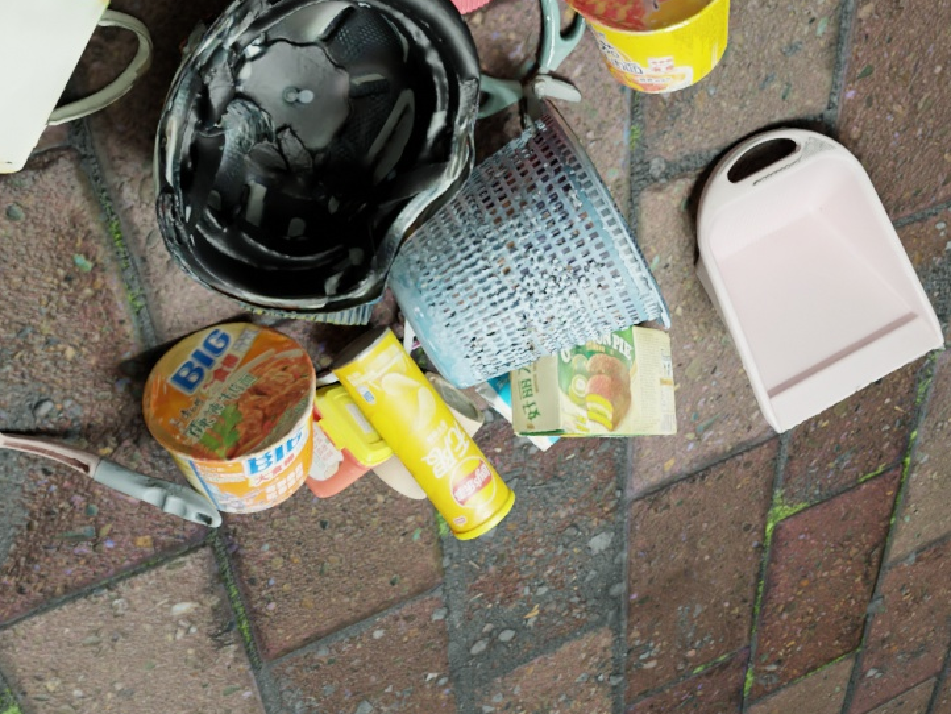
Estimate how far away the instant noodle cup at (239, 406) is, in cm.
108.0
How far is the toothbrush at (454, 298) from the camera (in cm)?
119.9
